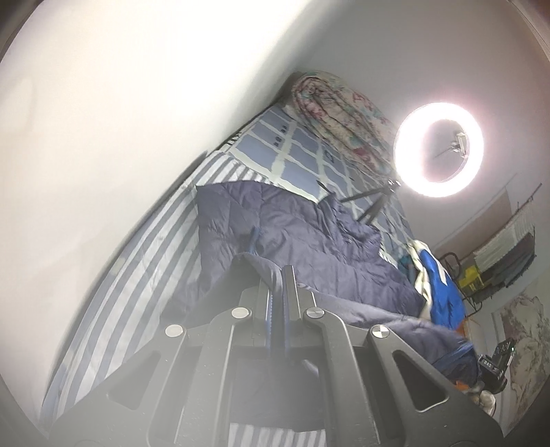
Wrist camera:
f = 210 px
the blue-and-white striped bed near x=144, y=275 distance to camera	21 cm.
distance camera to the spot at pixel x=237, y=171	42 cm.
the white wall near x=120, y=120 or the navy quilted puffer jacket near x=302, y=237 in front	The white wall.
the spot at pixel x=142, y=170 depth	20 cm.
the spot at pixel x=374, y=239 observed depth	52 cm.
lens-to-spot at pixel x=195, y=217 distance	31 cm.
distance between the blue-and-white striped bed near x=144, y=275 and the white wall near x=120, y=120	18 cm.
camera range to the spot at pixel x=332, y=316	7 cm.
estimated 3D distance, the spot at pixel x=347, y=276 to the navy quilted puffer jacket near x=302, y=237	12 cm.
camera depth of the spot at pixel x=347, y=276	39 cm.
